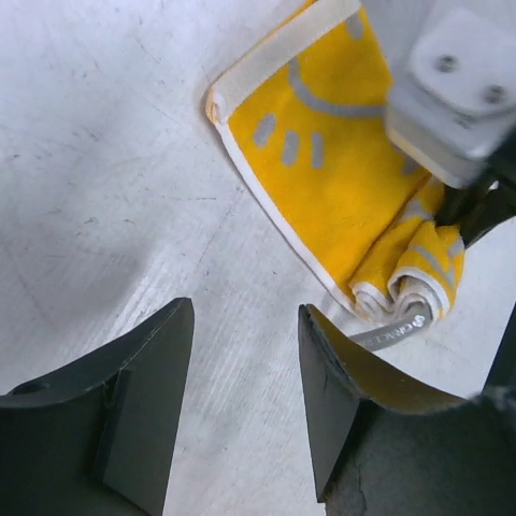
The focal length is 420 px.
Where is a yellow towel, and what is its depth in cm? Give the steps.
Position in the image: (297, 108)
Opposite edges: (272, 33), (399, 316)
Span in the image = √((399 - 272)² + (316 - 33)²) = 310 px
True span ≈ 18.0 cm
Depth = focal length · true span / span in the image = 420 · 18.0 / 310 = 24.4 cm
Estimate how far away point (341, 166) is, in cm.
26.3
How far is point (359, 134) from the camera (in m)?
0.266
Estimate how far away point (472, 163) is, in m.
0.137
